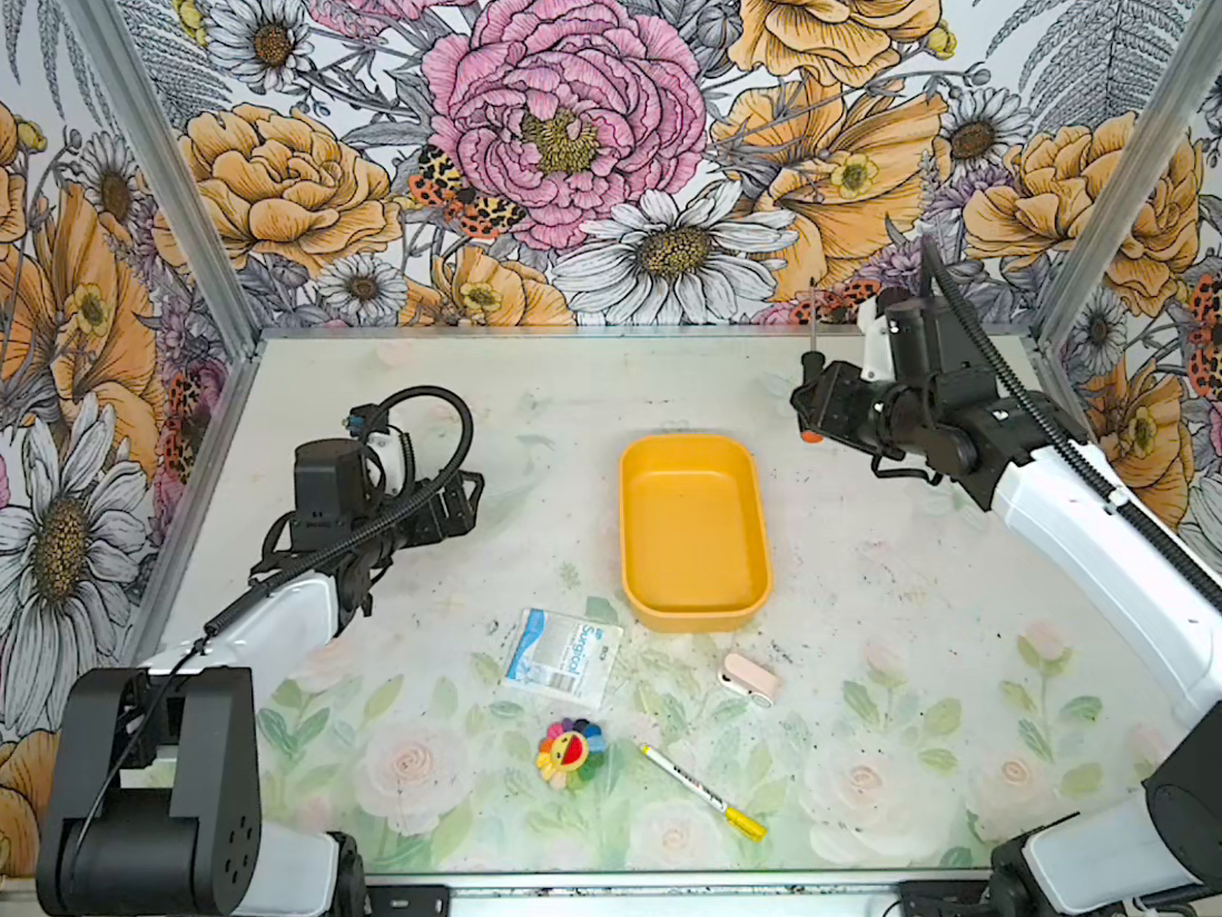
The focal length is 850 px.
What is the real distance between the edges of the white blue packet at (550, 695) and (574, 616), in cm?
8.7
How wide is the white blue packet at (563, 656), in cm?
10.9
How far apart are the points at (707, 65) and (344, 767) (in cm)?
85.5
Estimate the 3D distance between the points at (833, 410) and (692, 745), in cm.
38.2
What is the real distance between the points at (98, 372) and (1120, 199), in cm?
124.7
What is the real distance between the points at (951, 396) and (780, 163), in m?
0.536
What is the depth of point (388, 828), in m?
0.812
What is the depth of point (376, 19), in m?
0.926
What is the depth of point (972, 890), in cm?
77.0
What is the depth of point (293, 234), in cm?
115.2
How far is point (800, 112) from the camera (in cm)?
101.6
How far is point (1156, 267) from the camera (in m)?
1.042
